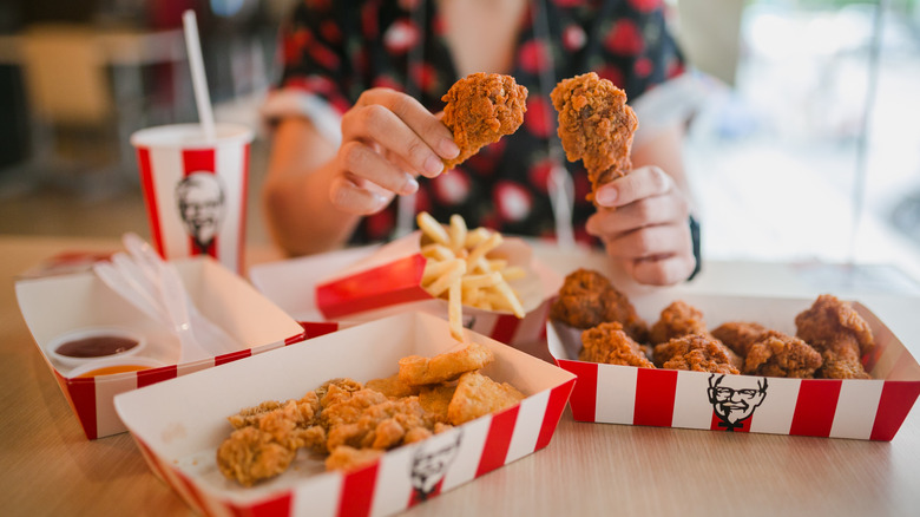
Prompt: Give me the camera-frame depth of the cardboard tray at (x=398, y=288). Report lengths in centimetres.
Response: 61

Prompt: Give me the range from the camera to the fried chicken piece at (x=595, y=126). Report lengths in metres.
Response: 0.55

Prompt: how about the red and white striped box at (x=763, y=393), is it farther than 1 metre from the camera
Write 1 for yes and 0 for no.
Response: 0

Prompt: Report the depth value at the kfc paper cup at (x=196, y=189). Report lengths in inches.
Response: 27

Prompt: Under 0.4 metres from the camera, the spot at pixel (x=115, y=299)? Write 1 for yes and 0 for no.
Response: 0

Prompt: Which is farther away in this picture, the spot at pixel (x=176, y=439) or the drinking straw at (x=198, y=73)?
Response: drinking straw at (x=198, y=73)

